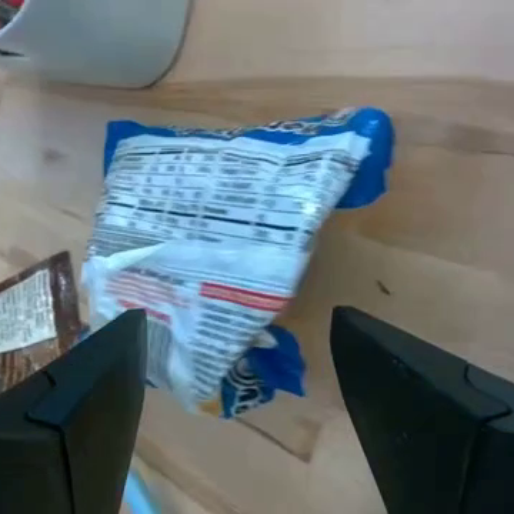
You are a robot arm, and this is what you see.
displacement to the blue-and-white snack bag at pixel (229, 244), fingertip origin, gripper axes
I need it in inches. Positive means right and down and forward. -0.1, -0.5, 1.1
